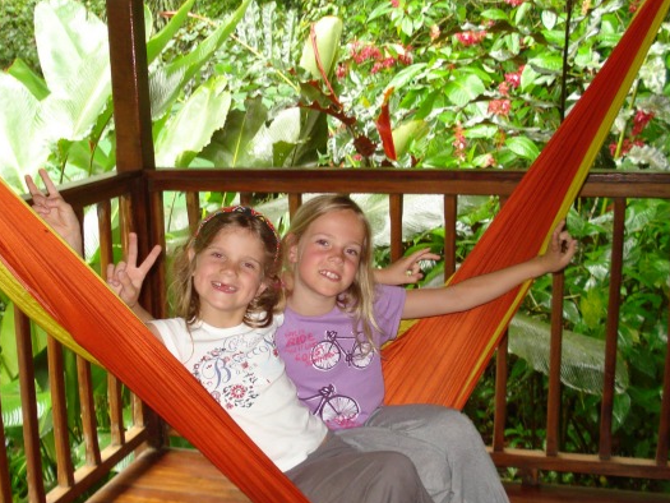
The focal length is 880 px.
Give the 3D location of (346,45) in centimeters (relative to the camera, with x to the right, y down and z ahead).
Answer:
(6, -112, 480)

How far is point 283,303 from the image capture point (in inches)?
69.6

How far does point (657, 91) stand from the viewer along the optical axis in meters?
2.71

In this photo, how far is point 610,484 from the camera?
3.05 m

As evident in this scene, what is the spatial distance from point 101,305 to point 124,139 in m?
0.98

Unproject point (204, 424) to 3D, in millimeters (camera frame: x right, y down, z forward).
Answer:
(-218, 289, 1471)

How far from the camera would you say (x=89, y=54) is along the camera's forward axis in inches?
103

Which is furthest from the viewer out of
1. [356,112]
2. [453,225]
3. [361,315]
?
[356,112]

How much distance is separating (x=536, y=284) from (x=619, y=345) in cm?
40

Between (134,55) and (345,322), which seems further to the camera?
(134,55)

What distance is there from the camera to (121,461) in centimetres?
240

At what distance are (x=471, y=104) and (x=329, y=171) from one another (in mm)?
1197

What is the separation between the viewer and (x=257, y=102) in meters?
3.17

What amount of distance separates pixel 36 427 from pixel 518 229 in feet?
3.75

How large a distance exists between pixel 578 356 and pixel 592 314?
0.70ft

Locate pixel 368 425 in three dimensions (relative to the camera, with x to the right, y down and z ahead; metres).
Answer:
(0.07, 0.34, 1.74)

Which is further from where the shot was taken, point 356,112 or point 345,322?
point 356,112

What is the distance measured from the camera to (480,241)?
189 cm

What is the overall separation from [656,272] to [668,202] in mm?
218

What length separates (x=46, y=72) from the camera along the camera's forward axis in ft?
9.01

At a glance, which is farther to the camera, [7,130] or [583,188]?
[7,130]

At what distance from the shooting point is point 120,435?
2.33 m

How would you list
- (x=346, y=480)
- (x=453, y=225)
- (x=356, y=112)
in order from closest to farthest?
(x=346, y=480) < (x=453, y=225) < (x=356, y=112)
